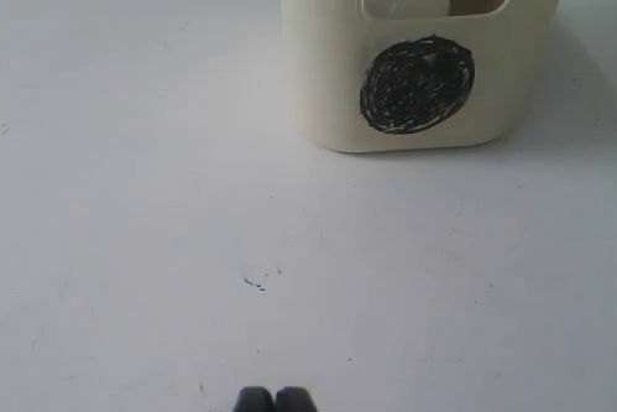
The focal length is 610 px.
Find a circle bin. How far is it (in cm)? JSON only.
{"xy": [416, 74], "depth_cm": 34.9}
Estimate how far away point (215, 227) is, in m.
0.359
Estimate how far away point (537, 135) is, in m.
0.410
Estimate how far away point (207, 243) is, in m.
0.348
